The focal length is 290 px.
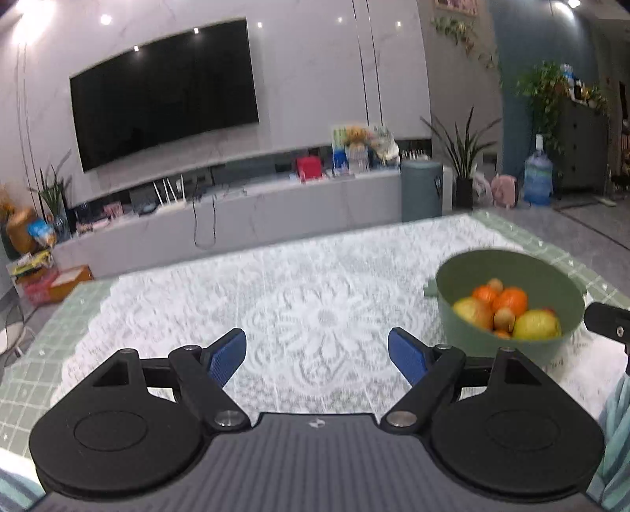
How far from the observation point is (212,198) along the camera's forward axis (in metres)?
1.61

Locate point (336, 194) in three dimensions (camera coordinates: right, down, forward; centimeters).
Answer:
(12.0, -39.7, 168.1)

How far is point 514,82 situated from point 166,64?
2668 mm

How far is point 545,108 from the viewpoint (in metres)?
1.70

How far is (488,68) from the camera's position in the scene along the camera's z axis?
5.505 feet

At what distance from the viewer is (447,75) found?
1.69 metres

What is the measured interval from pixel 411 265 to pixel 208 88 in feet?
5.18

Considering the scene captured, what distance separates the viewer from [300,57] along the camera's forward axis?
4.921 feet

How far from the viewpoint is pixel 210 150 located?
1.66m

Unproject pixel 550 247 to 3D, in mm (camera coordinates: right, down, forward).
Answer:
(520, -35, 499)

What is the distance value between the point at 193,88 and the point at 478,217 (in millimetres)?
1618

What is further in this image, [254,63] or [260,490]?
[254,63]

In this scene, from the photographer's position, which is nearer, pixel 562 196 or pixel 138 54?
pixel 138 54

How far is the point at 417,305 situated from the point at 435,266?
4.82 inches

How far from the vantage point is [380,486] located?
0.132 feet

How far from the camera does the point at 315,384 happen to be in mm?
307

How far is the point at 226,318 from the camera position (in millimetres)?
433

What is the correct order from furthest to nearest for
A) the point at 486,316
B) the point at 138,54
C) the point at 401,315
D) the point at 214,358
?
1. the point at 138,54
2. the point at 401,315
3. the point at 486,316
4. the point at 214,358

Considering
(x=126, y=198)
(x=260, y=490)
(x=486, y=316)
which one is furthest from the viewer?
(x=126, y=198)

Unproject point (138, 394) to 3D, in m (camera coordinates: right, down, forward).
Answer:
(-0.047, 0.035, 0.061)

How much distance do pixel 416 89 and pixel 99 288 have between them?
2.11 meters

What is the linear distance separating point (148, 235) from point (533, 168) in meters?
2.86

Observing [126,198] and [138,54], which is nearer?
[138,54]
